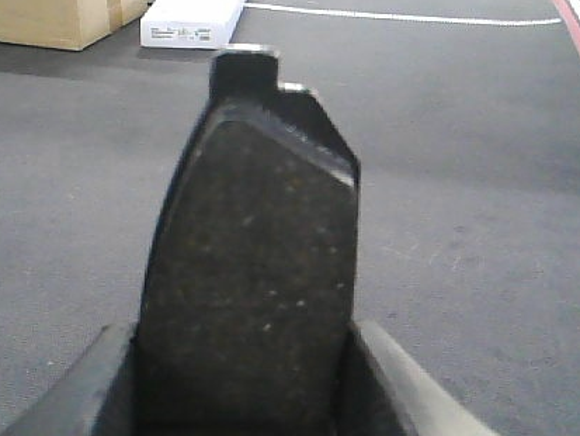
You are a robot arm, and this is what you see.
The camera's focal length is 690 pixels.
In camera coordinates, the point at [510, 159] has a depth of 30.9 inches.
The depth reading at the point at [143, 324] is 4.9 inches.
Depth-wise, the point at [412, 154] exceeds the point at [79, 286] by 9.2 inches.
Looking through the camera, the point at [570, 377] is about 19.4 inches away.
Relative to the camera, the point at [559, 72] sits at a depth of 40.5 inches.
